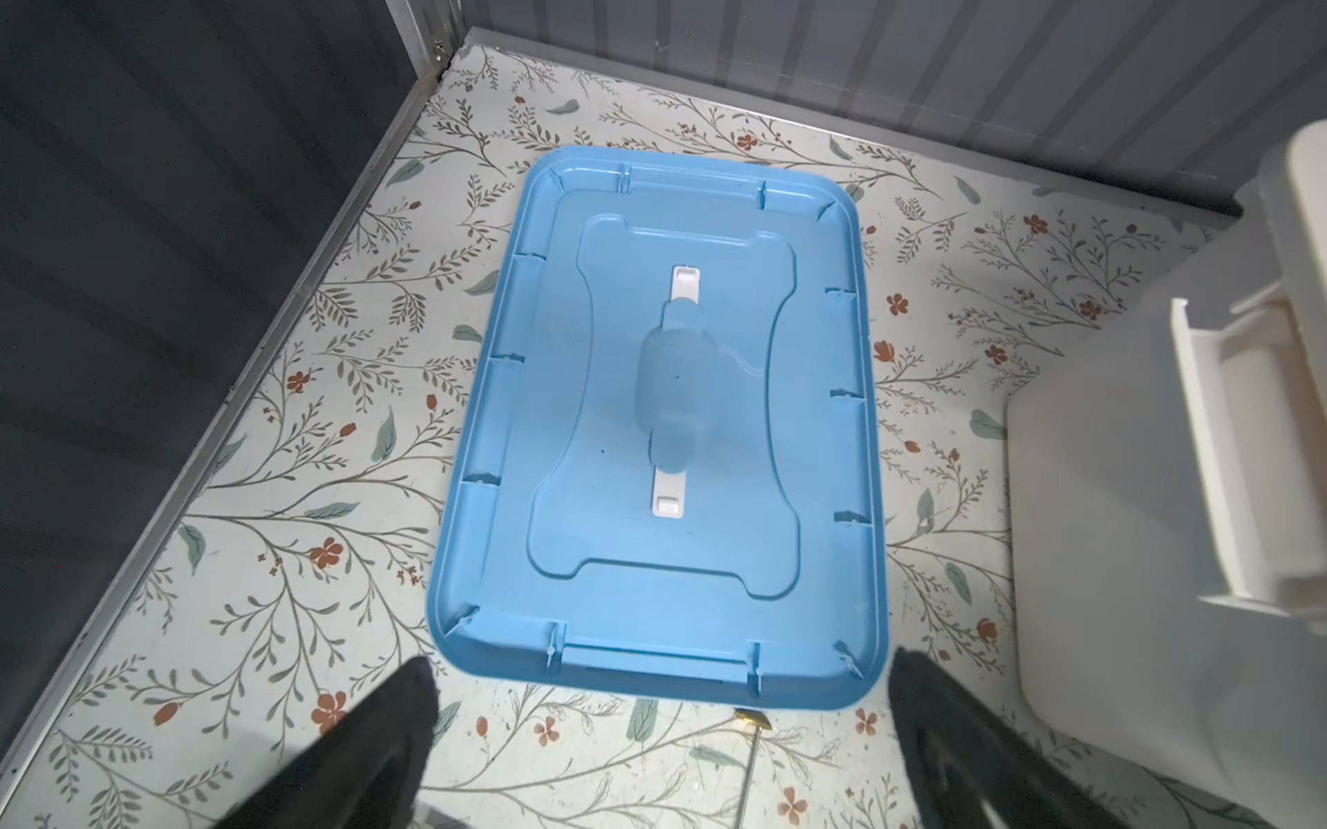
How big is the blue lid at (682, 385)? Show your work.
Actual size ≈ 33.7 cm
Opposite edges: (650, 695), (706, 159)
Apparent size = √((706 - 650)² + (695 - 159)²) = 539 px
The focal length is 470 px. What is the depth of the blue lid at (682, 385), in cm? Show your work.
Depth = focal length × actual size / apparent size = 470 × 33.7 / 539 = 29.4 cm
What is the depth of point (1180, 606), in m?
0.169
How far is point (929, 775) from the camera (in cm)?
8.3
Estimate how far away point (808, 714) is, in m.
0.247
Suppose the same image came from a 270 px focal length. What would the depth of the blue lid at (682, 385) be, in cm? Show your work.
Depth = focal length × actual size / apparent size = 270 × 33.7 / 539 = 16.9 cm
